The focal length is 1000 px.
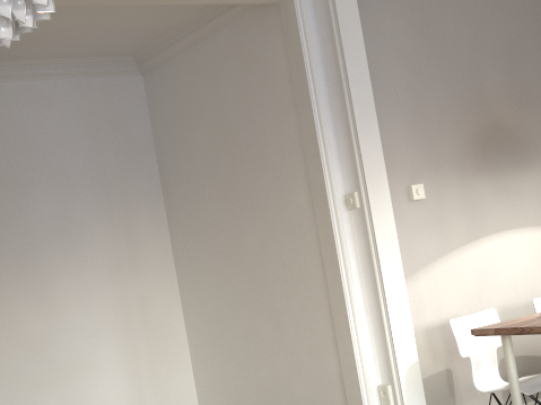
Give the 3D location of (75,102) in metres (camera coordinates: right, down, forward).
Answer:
(-1.30, -0.67, 6.75)

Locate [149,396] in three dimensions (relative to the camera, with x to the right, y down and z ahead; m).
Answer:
(-0.82, 1.31, 6.73)

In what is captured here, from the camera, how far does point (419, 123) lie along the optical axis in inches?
224

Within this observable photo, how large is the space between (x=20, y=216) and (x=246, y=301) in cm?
157

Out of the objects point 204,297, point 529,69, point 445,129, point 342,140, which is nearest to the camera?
point 342,140

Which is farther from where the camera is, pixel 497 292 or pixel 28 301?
pixel 28 301

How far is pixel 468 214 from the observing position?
577cm

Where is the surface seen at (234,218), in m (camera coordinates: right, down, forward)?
(-0.22, 0.10, 6.18)

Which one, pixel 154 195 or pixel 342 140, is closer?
pixel 342 140

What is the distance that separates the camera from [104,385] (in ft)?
21.6

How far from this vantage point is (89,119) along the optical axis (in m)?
6.79

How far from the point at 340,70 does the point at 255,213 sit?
1106 mm

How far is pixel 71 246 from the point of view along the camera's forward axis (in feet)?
21.7

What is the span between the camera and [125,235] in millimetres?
6805

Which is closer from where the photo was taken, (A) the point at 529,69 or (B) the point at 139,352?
(A) the point at 529,69

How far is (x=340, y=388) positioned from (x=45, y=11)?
152 inches

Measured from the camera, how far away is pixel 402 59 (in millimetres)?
5676

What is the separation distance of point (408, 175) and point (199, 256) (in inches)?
67.0

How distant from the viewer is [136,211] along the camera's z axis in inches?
270

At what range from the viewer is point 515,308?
5869 mm

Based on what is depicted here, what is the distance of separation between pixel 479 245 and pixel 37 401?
2.93 meters

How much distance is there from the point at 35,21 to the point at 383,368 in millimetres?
3672

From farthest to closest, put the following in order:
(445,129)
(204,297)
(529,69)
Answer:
(204,297), (529,69), (445,129)
